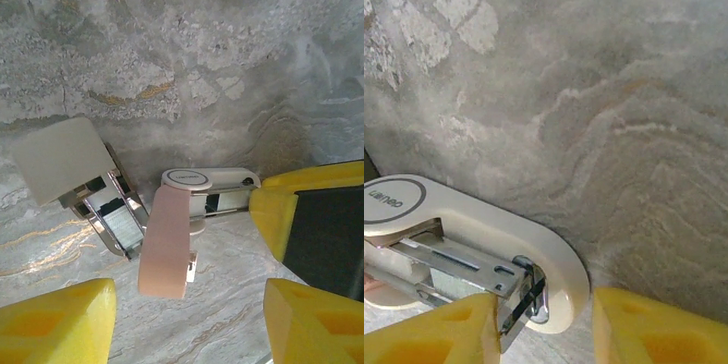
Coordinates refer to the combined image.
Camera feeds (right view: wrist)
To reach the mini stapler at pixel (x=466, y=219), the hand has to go left.
